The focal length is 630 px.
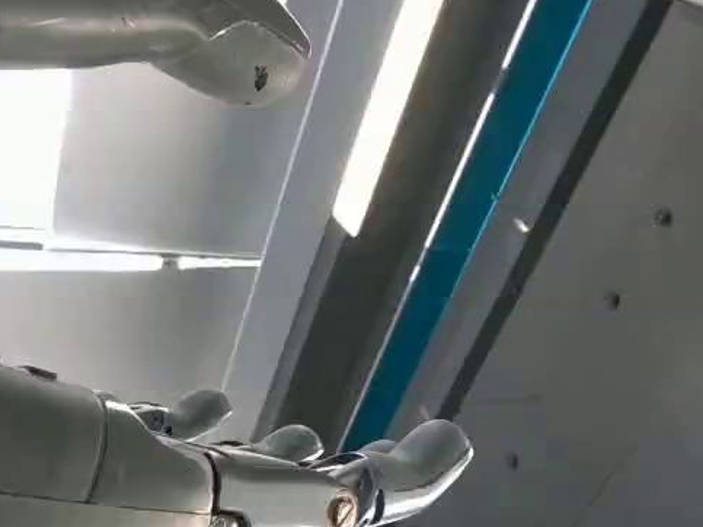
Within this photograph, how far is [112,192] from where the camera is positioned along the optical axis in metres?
2.766

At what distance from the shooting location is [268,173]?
9.911 ft

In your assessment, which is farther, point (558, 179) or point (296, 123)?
point (296, 123)

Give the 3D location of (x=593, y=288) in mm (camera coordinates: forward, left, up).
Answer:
(2457, -907, -95)

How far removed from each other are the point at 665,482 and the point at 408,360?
3.223ft

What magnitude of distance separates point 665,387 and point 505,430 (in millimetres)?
782

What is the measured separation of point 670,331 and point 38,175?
101.46 inches

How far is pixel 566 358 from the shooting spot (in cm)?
255.5

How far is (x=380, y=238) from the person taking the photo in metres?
3.223

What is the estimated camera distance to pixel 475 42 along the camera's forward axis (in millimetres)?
2787

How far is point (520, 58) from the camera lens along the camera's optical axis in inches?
66.64

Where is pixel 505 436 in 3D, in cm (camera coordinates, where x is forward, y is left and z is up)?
(282.3, -66.8, -75.4)

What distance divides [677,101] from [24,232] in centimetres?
267.4

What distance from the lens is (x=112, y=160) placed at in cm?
269.8

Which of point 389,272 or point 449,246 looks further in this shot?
point 389,272

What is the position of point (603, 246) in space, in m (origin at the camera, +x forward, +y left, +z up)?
(2.427, -0.934, 0.064)

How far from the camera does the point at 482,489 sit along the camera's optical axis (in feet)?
9.630

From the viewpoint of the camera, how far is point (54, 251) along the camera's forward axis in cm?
278.6

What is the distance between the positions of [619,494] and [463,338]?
2.775 ft

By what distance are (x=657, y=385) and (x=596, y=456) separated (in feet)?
1.279
